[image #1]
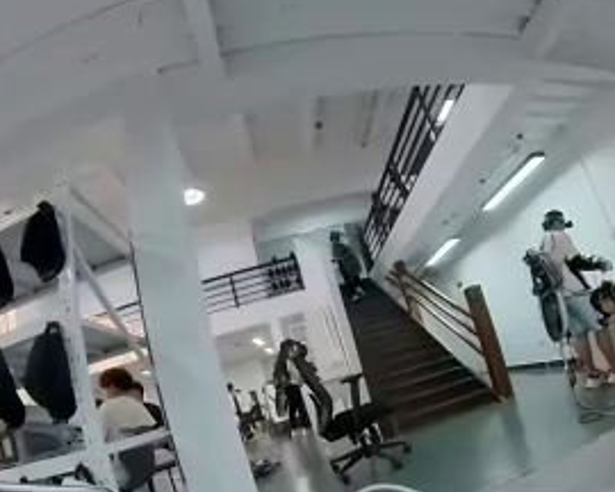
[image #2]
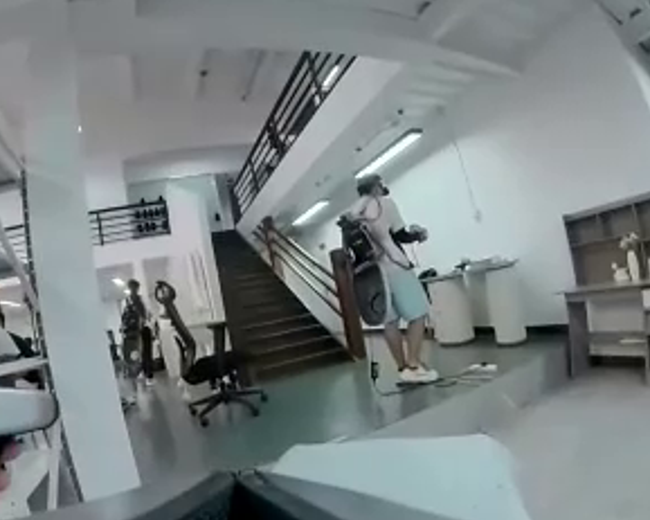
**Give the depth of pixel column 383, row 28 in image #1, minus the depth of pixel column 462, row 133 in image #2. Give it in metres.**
-1.76

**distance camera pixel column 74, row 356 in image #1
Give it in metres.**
0.92

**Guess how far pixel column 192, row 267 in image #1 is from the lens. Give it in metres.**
1.63

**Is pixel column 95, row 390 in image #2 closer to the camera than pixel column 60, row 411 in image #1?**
no

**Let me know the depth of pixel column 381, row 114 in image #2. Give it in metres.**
3.45

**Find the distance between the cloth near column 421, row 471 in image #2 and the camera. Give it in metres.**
0.66

